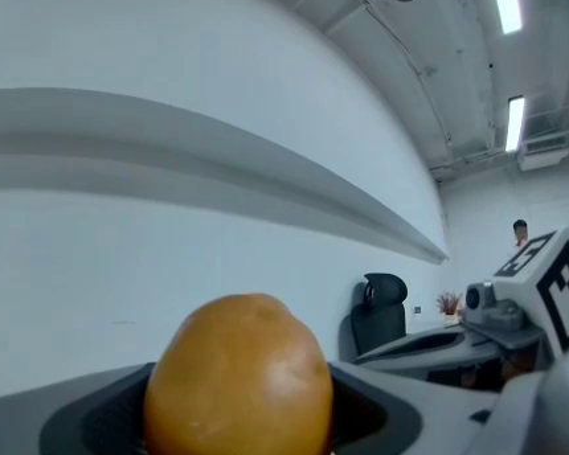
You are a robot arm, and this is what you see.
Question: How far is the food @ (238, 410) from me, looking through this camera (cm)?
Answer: 4.6 centimetres

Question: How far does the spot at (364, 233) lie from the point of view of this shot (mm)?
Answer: 1120 millimetres

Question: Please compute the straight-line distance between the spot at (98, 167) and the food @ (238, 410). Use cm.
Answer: 54.4 centimetres

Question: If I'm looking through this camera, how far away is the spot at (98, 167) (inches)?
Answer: 13.4 inches

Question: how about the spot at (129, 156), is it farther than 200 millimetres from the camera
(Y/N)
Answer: Y

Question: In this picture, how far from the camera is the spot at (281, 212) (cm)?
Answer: 69.8 centimetres

